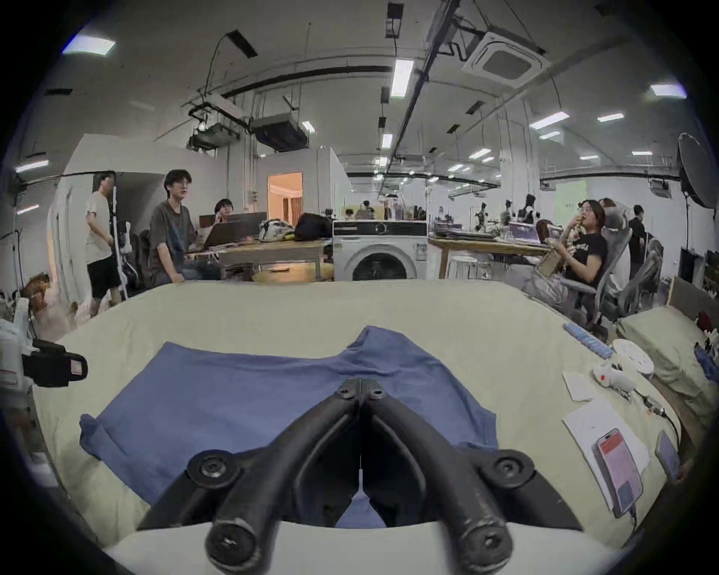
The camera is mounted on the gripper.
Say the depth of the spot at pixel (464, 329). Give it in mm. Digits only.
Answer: 524
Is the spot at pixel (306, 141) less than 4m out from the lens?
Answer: nope
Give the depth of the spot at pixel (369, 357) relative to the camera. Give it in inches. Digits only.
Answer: 15.3
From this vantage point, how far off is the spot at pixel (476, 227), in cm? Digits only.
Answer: 567.3
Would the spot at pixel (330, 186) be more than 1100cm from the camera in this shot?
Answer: nope
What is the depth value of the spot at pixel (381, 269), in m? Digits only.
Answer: 1.327
